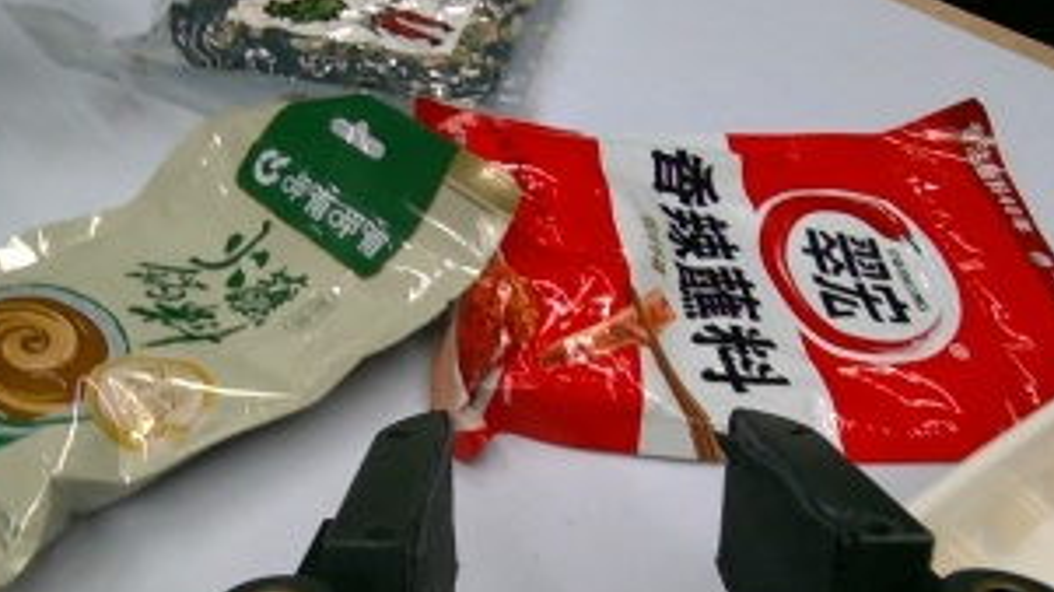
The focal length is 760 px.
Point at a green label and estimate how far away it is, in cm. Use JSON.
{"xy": [348, 162], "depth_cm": 23.7}
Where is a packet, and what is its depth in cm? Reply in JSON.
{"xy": [166, 317], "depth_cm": 21.5}
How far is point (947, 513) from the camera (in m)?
0.144
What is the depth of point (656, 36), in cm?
36.5
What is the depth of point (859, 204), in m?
0.276
